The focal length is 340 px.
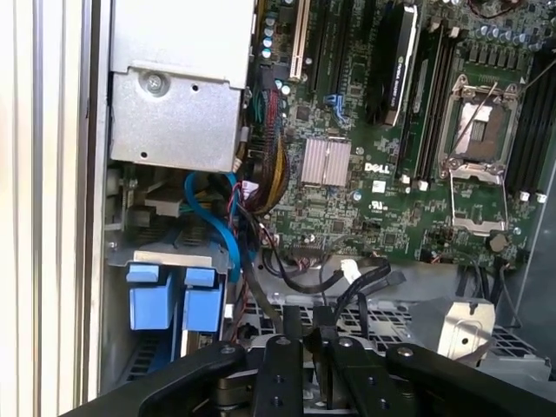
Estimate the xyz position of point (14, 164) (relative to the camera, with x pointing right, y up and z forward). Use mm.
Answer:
(-250, 45, 321)

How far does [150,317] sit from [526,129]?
0.390 metres

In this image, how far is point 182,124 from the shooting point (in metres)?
0.174

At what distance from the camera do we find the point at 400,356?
11.0 centimetres

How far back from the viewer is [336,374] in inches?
4.11

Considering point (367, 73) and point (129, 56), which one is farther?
point (367, 73)

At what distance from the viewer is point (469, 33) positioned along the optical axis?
32.0 centimetres

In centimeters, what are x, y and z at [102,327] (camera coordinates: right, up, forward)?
(-10.1, -6.6, 19.5)

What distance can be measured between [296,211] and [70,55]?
0.834ft

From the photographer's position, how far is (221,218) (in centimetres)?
26.0

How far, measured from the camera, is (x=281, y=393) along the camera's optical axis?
0.084 metres

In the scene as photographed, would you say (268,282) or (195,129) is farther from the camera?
(268,282)

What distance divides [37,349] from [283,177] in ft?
1.075

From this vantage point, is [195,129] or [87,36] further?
[87,36]

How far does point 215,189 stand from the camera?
260 millimetres

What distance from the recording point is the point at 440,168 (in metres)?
0.346

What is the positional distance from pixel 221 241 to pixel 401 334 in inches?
8.15

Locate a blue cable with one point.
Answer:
[221, 225]
